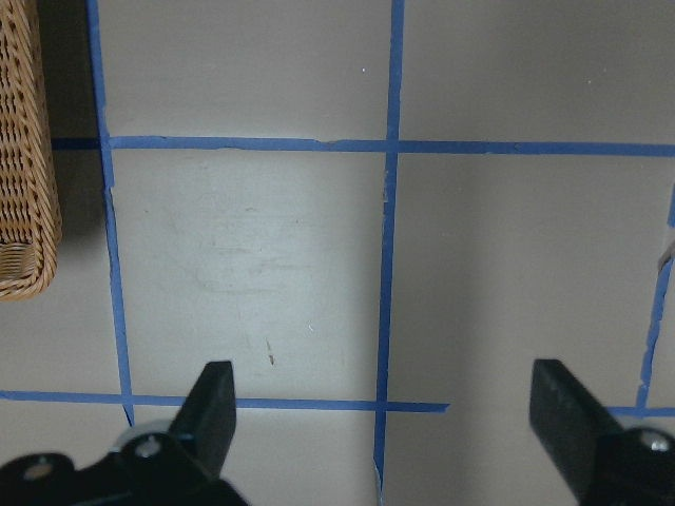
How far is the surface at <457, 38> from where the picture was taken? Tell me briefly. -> The surface at <457, 38> sits about 399 mm away.
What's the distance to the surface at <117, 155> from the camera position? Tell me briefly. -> The surface at <117, 155> sits about 421 mm away.
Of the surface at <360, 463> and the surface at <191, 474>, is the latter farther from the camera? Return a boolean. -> False
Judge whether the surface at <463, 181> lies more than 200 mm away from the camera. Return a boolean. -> True
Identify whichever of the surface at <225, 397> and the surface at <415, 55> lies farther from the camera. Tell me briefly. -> The more distant is the surface at <415, 55>.
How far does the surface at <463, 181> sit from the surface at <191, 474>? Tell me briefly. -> Estimated: 371 mm.
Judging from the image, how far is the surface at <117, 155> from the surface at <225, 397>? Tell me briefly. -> About 359 mm, straight-line.
